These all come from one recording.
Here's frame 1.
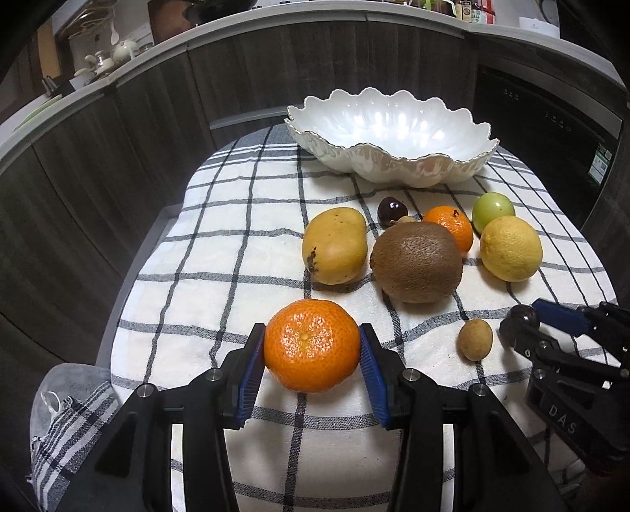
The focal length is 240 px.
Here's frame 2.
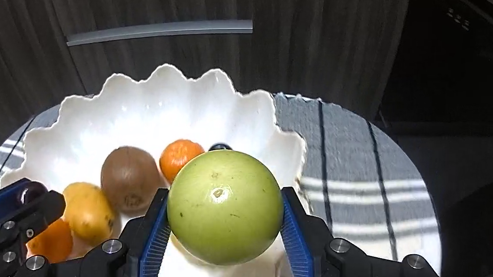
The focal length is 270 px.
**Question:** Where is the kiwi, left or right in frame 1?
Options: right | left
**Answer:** right

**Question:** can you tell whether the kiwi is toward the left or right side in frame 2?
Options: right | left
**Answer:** left

